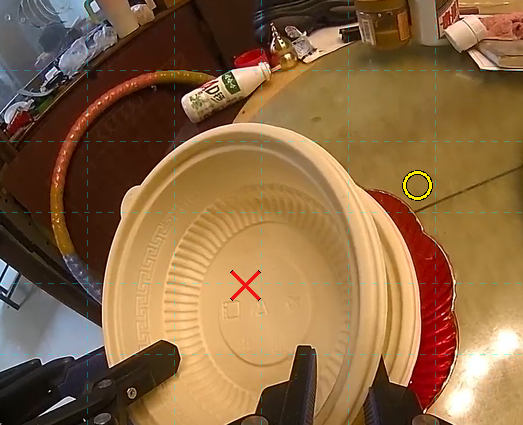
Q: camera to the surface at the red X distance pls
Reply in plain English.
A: The surface at the red X sits about 183 mm away.
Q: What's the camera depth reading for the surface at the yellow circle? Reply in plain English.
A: Looks like 298 mm.
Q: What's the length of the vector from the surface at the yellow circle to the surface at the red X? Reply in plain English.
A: approx 199 mm
